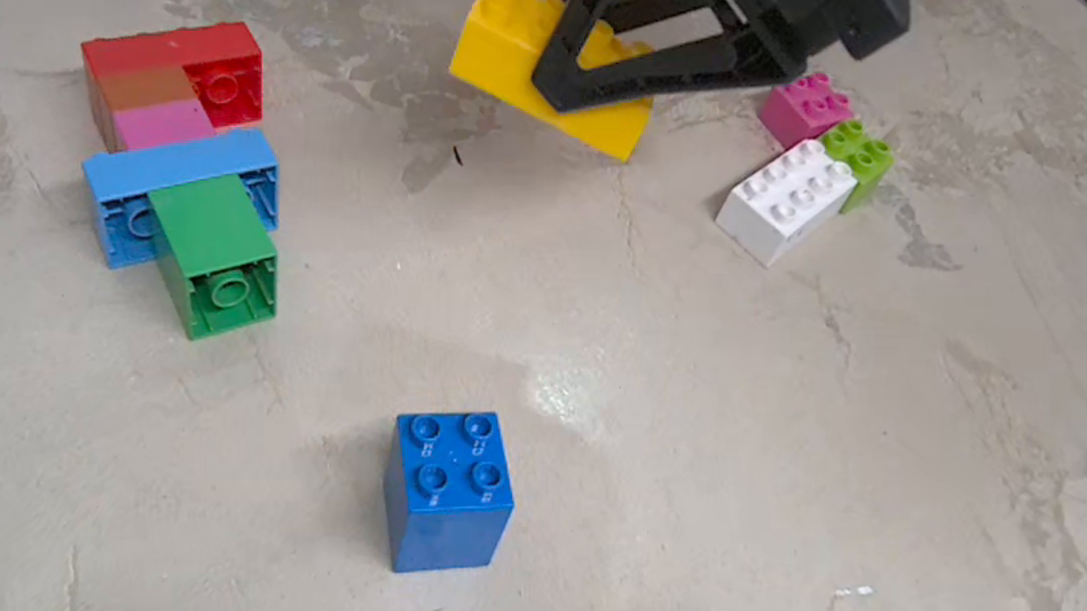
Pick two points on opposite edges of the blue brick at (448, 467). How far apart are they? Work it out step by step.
Physical size ~ 4.4 cm
Edges: (446, 413), (453, 566)
Size in the image = sqrt((453 - 446)**2 + (566 - 413)**2) = 153 px
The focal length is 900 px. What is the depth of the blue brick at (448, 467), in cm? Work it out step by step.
Distance = focal length * physical size / size in the image = 900 * 4.4 / 153 = 25.9 cm
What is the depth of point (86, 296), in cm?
30.9
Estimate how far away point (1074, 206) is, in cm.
48.0
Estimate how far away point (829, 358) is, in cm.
37.4
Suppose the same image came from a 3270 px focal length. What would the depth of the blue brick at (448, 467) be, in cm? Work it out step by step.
Distance = focal length * physical size / size in the image = 3270 * 4.4 / 153 = 94.0 cm
